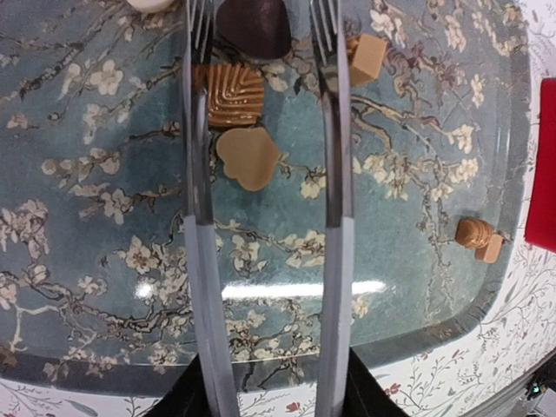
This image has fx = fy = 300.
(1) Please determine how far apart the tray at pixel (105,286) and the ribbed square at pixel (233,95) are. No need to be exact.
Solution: The tray at pixel (105,286) and the ribbed square at pixel (233,95) are 11 cm apart.
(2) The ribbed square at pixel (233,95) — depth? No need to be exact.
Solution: The distance from the camera to the ribbed square at pixel (233,95) is 11 cm.
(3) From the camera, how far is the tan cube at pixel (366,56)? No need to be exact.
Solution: Measured from the camera, the tan cube at pixel (366,56) is 12 cm away.
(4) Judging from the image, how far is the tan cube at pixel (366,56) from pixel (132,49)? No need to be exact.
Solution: The distance of the tan cube at pixel (366,56) from pixel (132,49) is about 10 cm.
